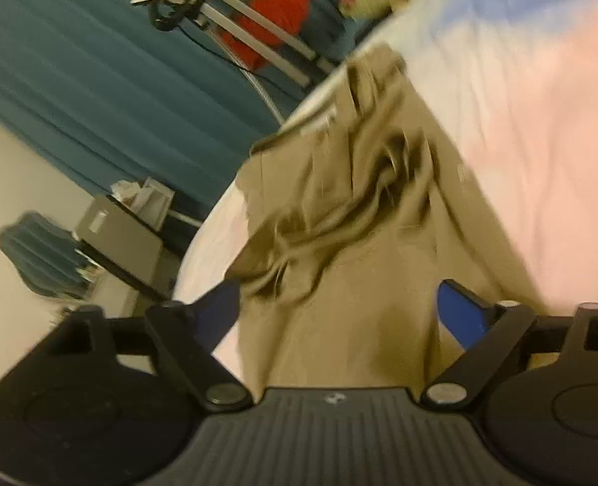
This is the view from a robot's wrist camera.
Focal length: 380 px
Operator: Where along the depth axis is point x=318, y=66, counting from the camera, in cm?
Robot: 113.5 centimetres
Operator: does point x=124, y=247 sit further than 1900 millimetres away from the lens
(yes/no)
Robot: No
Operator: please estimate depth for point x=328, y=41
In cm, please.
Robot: 123.3 centimetres
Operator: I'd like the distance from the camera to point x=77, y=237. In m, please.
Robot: 1.156 metres
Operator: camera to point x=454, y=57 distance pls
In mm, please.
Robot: 304 millimetres
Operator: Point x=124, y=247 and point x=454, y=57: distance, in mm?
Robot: 1328 millimetres
